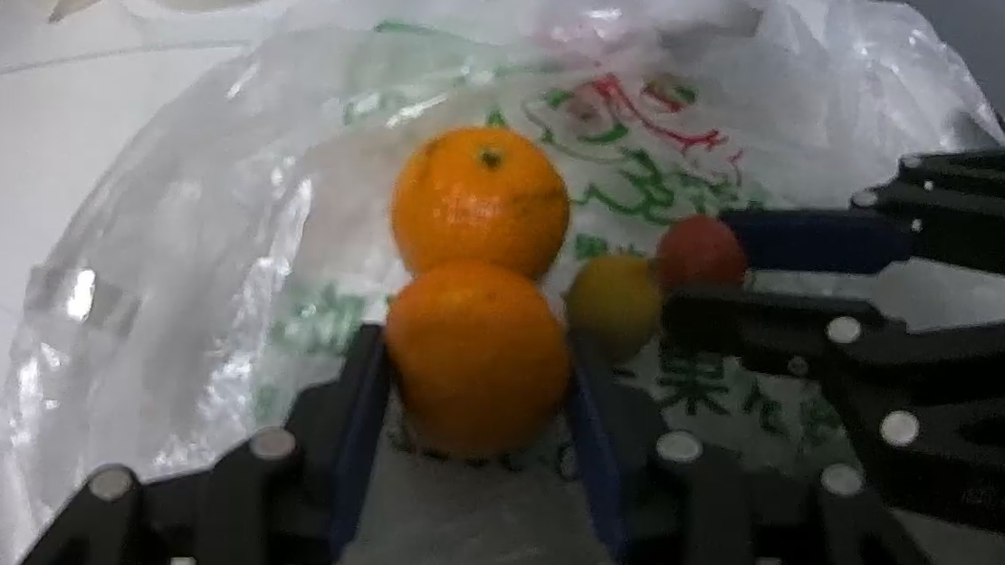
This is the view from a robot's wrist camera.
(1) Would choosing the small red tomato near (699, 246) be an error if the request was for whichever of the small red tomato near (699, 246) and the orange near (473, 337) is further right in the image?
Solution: No.
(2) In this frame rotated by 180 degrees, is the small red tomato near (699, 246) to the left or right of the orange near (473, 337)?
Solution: Left.
